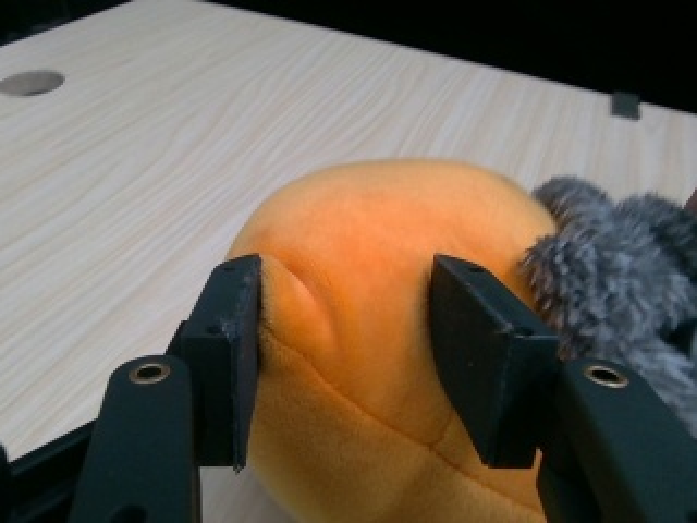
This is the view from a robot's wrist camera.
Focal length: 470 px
Depth to pixel 131,59, please. Tell me briefly.
=> 40.2 cm or so.
Estimate the distance from the camera to pixel 323,443. Answer in a sentence.
=> It's 9.3 cm away.
Looking at this photo, what's the depth of pixel 271,373? Tell me briefly.
=> Approximately 9.4 cm.
Depth of pixel 72,125 from the viewer? Answer in a sentence.
=> The depth is 31.7 cm.
Need to know how much deeper pixel 266,64 is than pixel 634,290. Tell me briefly.
=> Estimated 31.0 cm.
Checking: how far is the plush at 377,229 from my camera right now? Tell me briefly.
=> 10.2 cm.
How far from the camera would you say pixel 587,197 is? Tell me briefly.
=> Around 12.4 cm.
Say how far the plush at 377,229 is from pixel 634,290. Tell me briefly.
=> About 5.7 cm.
